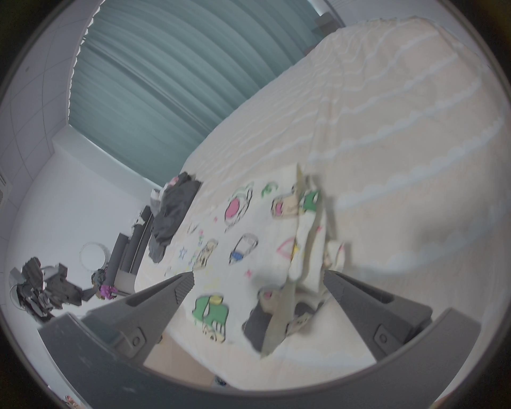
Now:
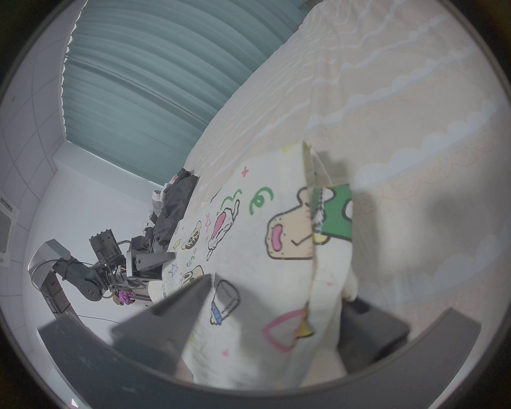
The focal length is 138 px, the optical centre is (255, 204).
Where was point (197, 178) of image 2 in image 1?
[200, 183]
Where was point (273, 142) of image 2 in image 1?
[279, 165]
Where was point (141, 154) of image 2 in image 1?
[140, 150]
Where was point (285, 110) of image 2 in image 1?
[291, 138]
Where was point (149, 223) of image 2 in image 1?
[139, 220]
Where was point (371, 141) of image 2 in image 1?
[351, 176]
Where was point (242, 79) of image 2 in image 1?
[249, 93]
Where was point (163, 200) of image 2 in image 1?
[162, 200]
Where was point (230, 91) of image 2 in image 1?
[235, 103]
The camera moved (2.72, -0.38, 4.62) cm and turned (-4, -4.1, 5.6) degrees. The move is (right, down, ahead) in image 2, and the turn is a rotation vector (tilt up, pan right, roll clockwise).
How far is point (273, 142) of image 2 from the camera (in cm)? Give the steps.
Same point in image 1: (279, 165)
Lens distortion: small
With the camera's turn undone = (279, 165) rotated by (4, 4.1, -5.6) degrees = (285, 151)
Disparity in x = 285 - 273 = 12 px
Pixels from centre = 285 - 255 = 30 px
Depth = (focal length * move right - pixels from centre * move ahead) / disparity = (138 * 2.72 - 30 * 4.62) / 12 = (375.36 - 138.6) / 12 = 236.76 / 12 = 19.7 cm
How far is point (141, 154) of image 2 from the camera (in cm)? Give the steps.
Same point in image 1: (140, 150)
Lens distortion: too large to triangulate
Depth by eye ~ 170.8 cm
